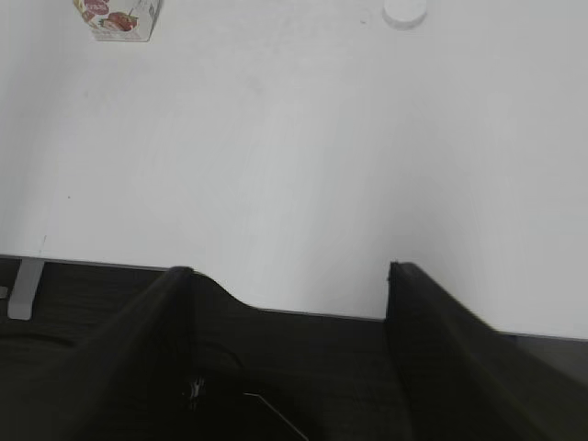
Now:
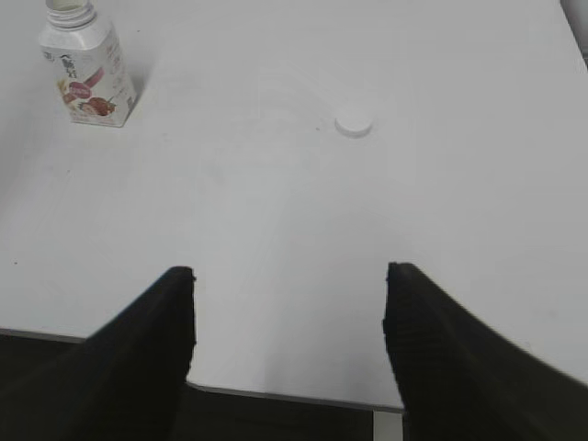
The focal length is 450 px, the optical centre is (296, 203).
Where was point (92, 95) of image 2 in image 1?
[110, 10]
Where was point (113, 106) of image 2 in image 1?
[135, 19]
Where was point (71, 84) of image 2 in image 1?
[86, 1]
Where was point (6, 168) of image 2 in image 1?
[42, 99]
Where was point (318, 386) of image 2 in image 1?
[371, 308]
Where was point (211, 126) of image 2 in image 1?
[242, 30]
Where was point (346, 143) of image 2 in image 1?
[396, 37]
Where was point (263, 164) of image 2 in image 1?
[302, 73]
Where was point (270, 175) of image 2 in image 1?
[311, 85]
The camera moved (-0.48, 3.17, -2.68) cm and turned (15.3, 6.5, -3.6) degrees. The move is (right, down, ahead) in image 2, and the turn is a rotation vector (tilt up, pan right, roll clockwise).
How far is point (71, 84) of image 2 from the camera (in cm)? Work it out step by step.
Same point in image 1: (86, 1)
Lens distortion: small
With the camera's turn undone = (86, 1) rotated by (-15.3, -6.5, 3.6) degrees = (50, 112)
Parallax in y = 112 − 84 = 28 px
Pixels from centre = 112 − 203 = -91 px
Depth = (focal length × move down − pixels from centre × move ahead) ÷ parallax = (450 × 3.17 − (-91) × (-2.68)) ÷ 28 = (1426.5 − 243.88) ÷ 28 = 1182.62 ÷ 28 = 42.2 cm
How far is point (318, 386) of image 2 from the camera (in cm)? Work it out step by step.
Same point in image 1: (371, 308)
Lens distortion: small
With the camera's turn undone = (371, 308) rotated by (-15.3, -6.5, 3.6) degrees = (313, 448)
Parallax in y = 448 − 386 = 62 px
Pixels from centre = 448 − 203 = 245 px
Depth = (focal length × move down − pixels from centre × move ahead) ÷ parallax = (450 × 3.17 − 245 × (-2.68)) ÷ 62 = (1426.5 − (-656.6)) ÷ 62 = 2083.1 ÷ 62 = 33.6 cm
